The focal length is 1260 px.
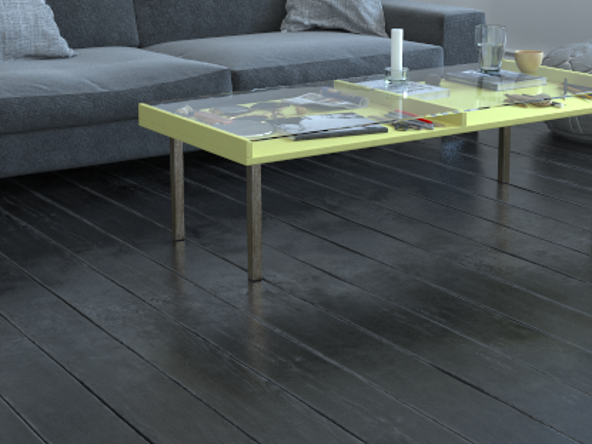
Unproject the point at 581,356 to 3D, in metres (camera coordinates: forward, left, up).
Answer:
(2.88, -0.62, -0.29)

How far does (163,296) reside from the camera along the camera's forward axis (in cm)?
322

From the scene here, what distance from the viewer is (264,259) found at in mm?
3517

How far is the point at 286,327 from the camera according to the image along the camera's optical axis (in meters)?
3.02

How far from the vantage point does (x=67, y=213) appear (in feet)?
13.0

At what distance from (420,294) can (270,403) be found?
763 mm

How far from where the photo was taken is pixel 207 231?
376 centimetres

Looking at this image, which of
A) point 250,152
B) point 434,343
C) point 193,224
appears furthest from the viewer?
point 193,224

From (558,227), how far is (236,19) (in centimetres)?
192

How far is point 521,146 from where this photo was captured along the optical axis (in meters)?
4.87

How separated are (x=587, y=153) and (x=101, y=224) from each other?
1.92m

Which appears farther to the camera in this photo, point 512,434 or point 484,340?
point 484,340

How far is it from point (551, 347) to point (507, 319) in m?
0.19

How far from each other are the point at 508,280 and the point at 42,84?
1.69 meters

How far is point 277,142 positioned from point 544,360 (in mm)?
907

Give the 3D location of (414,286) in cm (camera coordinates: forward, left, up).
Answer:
(331, -30, -16)

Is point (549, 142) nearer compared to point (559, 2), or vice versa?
point (549, 142)

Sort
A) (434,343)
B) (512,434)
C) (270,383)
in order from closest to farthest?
(512,434) < (270,383) < (434,343)

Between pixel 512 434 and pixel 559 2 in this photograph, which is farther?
pixel 559 2

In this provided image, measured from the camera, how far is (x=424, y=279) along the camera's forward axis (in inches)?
133

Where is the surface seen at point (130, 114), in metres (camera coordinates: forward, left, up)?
(4.25, 0.56, 0.36)

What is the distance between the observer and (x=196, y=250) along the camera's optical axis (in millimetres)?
3593

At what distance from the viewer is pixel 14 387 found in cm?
266
